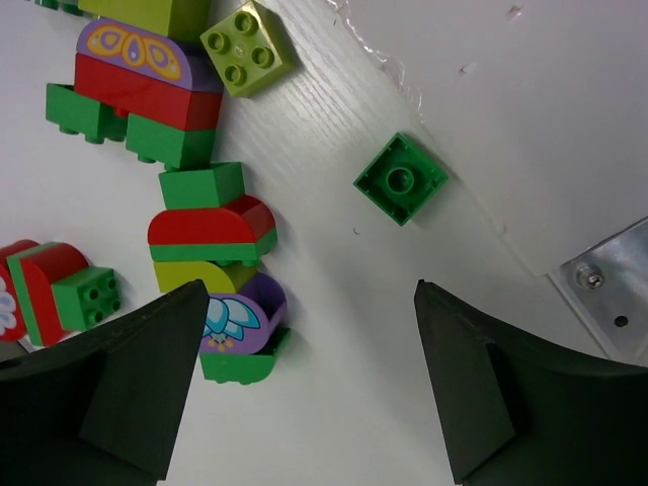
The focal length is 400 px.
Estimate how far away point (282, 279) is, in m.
0.239
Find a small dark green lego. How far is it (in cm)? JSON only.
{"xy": [403, 176], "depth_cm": 19.3}
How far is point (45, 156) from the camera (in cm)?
25.0
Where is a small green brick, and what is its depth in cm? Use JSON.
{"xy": [77, 113], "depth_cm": 20.1}
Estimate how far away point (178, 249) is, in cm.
21.2
